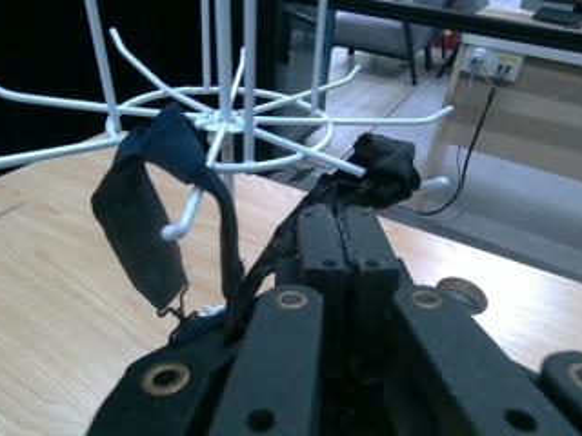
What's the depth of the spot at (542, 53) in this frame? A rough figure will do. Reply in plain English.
110 centimetres, roughly.
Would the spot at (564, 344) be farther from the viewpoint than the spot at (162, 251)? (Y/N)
Y
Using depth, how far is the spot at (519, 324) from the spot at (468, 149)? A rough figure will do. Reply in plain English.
roughly 114 centimetres
